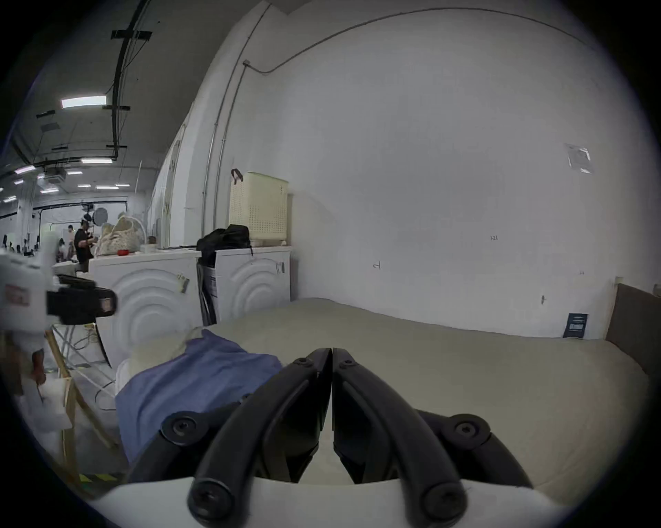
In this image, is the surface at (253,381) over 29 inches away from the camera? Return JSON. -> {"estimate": false}
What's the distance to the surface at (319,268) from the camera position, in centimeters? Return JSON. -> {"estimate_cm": 135.3}
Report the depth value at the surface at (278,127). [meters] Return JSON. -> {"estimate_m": 1.499}
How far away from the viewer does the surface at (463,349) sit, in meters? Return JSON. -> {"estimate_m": 0.608}
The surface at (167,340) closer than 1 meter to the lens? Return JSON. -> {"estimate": true}
